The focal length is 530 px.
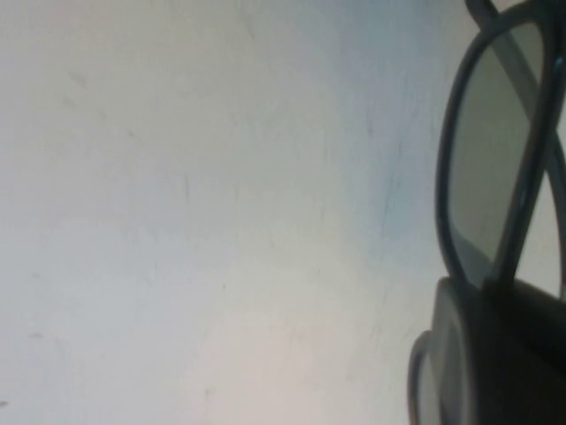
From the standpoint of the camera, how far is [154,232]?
0.22 meters

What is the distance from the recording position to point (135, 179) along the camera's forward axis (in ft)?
0.71

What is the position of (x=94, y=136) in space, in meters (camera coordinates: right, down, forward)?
(-0.073, -0.034, 0.211)

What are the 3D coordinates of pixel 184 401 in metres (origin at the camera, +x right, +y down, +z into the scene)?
(-0.045, 0.082, 0.249)

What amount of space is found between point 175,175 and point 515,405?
0.17 meters

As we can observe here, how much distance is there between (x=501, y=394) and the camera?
0.247 feet

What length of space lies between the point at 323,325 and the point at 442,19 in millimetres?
133

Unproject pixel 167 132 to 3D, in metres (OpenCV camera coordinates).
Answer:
(-0.045, -0.036, 0.212)

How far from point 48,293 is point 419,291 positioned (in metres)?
0.16

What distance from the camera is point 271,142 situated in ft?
0.70

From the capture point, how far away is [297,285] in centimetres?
23.2

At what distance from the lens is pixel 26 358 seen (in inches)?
9.40

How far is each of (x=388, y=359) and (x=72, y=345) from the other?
14.1 cm

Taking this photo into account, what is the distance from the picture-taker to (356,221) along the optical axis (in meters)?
0.22

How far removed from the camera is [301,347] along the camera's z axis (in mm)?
241

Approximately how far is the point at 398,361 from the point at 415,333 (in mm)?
16

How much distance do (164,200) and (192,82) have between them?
0.160 feet

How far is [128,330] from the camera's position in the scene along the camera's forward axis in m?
0.24
